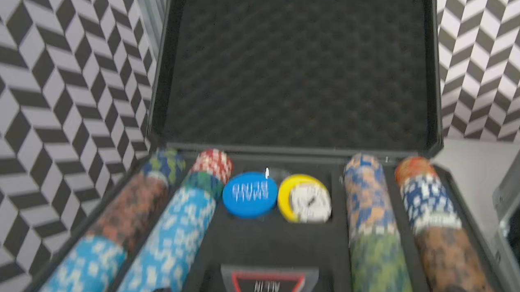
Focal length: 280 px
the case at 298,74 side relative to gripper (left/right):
right
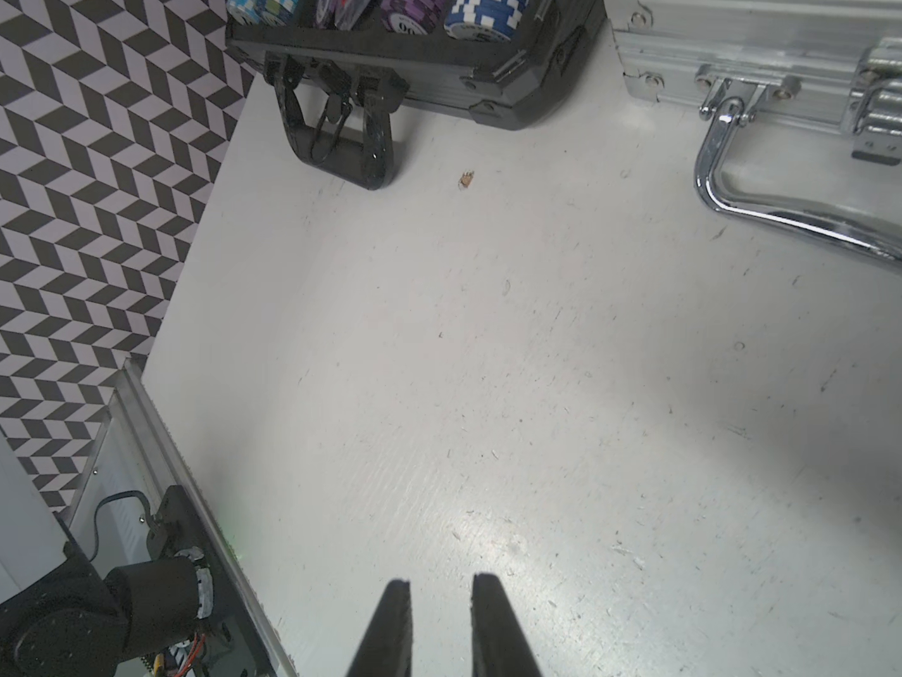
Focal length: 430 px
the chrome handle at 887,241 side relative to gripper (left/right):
right
